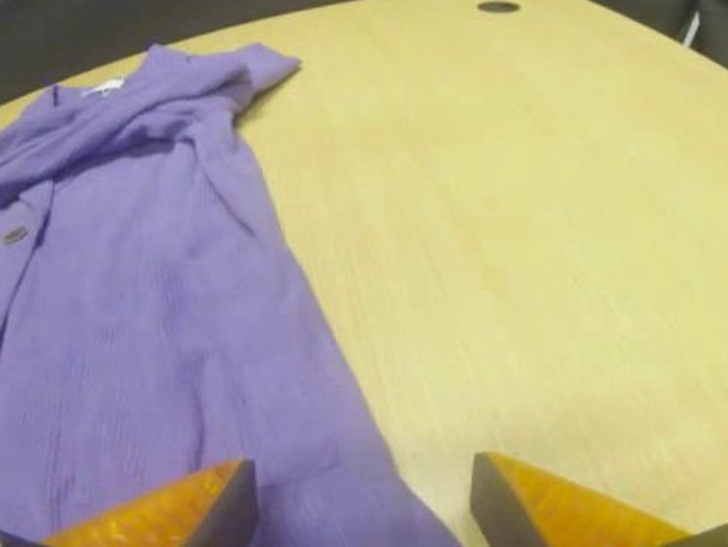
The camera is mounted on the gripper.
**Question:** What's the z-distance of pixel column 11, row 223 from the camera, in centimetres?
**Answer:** It's roughly 28.3 centimetres from the lens.

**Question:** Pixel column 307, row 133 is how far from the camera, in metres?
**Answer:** Pixel column 307, row 133 sits about 0.317 metres away.

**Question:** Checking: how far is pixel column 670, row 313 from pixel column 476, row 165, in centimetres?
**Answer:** ~14.1 centimetres

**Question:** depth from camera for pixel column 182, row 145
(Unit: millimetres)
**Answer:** Roughly 311 millimetres from the viewpoint.

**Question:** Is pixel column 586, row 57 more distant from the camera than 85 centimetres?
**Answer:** no

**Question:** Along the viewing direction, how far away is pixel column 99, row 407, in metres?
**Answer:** 0.178 metres or so.

